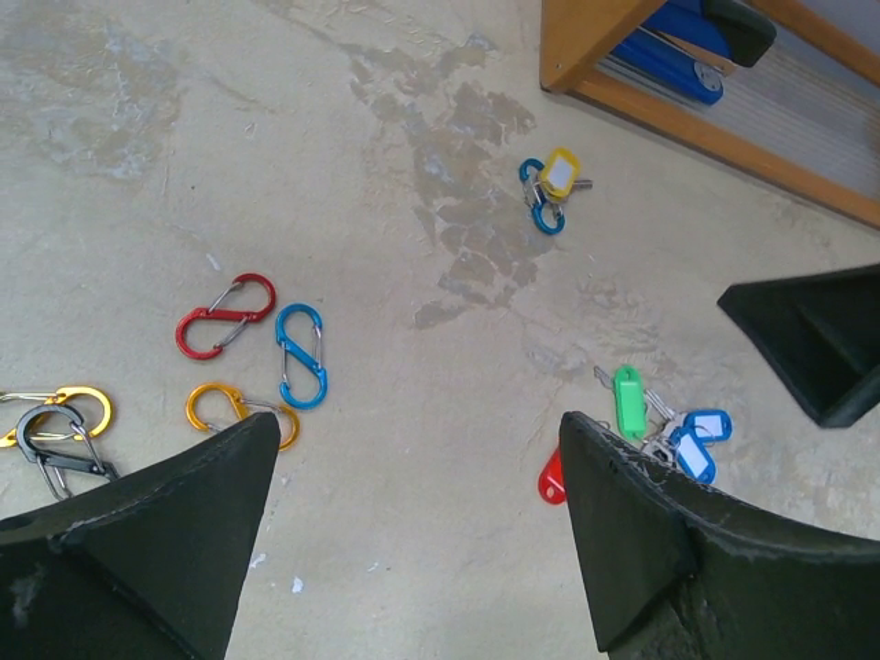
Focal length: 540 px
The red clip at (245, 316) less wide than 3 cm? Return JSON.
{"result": true}
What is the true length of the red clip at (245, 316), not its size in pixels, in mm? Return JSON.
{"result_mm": 51}
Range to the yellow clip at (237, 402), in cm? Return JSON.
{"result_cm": 24.6}
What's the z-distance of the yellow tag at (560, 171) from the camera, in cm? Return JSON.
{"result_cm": 34.9}
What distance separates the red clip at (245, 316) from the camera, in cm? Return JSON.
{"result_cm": 25.2}
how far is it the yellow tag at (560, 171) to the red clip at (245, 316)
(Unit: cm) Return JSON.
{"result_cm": 21.9}
